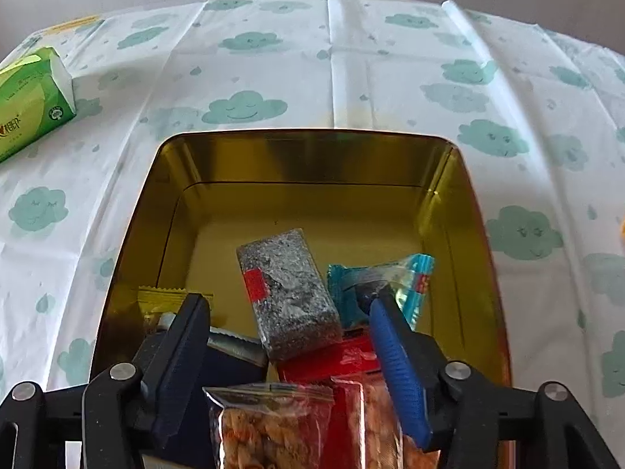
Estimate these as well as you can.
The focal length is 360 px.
If the photo were rotated 90 degrees counterclockwise, would the grey speckled block at <296, 315> appear above or below the green tissue pack?
=> Above.
Nudge the grey speckled block at <296, 315> a little rightward in the picture: are the green tissue pack and the grey speckled block at <296, 315> then closer together or further apart?
=> Further apart.
If someone said the grey speckled block at <296, 315> is nearer the camera than the green tissue pack, would they be wrong or right?
=> Right.
